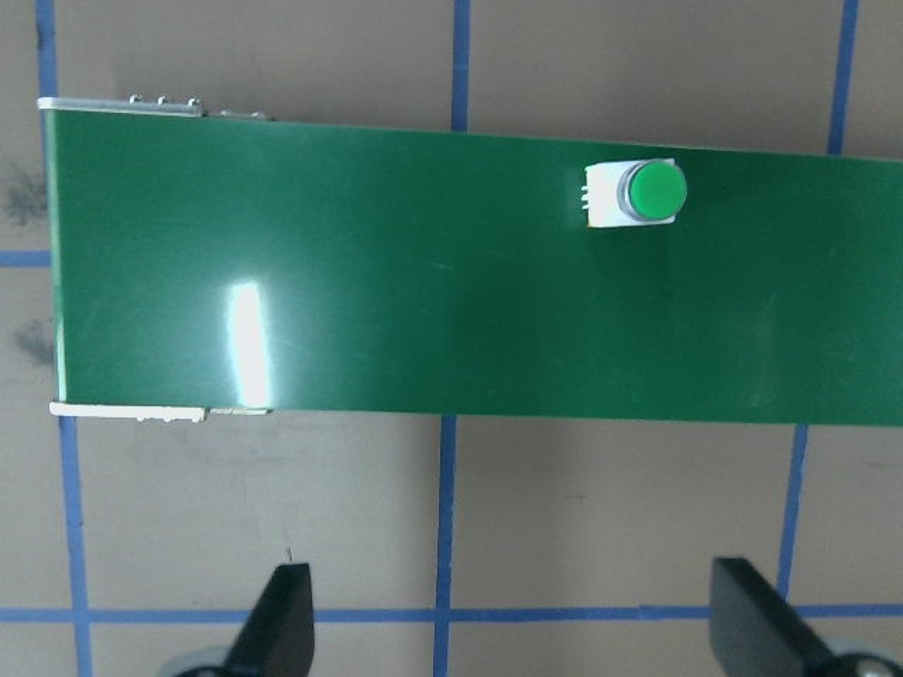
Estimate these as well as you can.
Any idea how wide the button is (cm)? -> My estimate is 2.9 cm.
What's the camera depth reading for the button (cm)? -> That's 32.2 cm.
